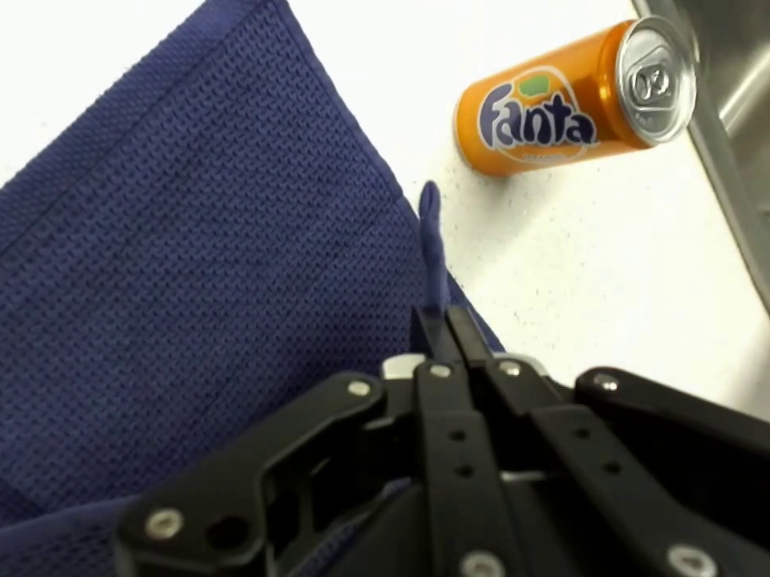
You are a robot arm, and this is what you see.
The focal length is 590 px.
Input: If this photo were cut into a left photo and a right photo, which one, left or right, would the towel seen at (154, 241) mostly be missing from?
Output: right
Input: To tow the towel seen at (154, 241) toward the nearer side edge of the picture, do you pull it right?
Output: no
